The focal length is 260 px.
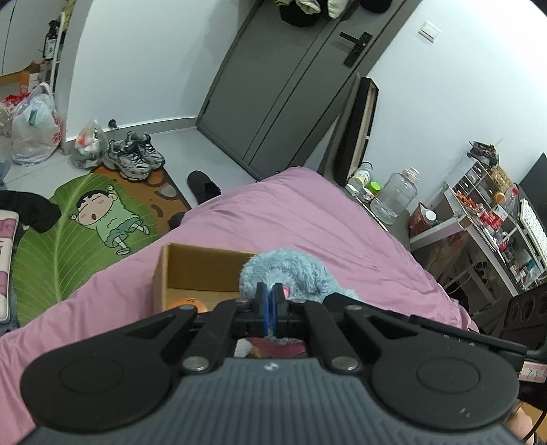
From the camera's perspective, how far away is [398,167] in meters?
1.099

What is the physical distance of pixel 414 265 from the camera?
68.5cm

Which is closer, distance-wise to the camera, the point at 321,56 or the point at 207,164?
the point at 321,56

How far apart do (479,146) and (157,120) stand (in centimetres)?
165.7

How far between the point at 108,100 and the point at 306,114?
0.990 m

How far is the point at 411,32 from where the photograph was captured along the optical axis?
78.1 centimetres

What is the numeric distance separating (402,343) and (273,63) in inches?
57.30

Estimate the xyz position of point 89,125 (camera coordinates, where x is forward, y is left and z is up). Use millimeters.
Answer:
(809, 760, 434)

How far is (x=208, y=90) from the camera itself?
1.422m

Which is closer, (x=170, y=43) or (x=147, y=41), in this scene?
(x=147, y=41)

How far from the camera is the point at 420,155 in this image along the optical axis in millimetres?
1018

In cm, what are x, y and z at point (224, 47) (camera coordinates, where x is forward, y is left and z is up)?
(121.1, 26.6, 106.1)

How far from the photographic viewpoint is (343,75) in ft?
3.412

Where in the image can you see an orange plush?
(191, 301)

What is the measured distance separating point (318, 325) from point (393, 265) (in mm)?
645

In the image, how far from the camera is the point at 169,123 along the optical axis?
136.0cm

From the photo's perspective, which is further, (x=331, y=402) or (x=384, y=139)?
(x=384, y=139)

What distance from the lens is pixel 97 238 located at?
74.7 cm
